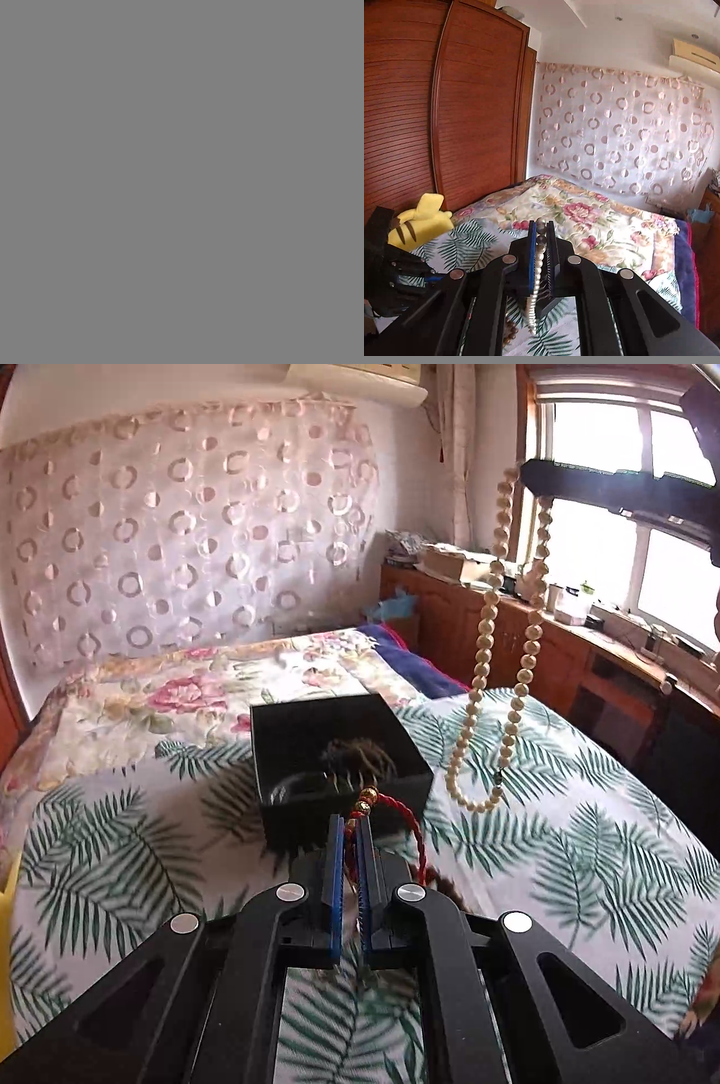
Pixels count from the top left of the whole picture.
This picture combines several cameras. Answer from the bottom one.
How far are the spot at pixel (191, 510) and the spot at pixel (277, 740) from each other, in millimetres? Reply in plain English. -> The segment joining the spot at pixel (191, 510) and the spot at pixel (277, 740) has a length of 1828mm.
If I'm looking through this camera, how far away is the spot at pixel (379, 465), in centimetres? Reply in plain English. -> From where the picture was taken, the spot at pixel (379, 465) is about 174.1cm away.
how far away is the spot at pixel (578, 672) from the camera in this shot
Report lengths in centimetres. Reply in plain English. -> The spot at pixel (578, 672) lies at roughly 116.8cm from the camera.
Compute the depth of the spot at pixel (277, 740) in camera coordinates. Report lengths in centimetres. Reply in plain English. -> Relative to the camera, the spot at pixel (277, 740) sits at a depth of 32.0cm.
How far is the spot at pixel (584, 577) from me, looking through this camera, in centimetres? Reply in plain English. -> From the lens, the spot at pixel (584, 577) is about 144.9cm away.
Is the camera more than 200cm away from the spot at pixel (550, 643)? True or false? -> false
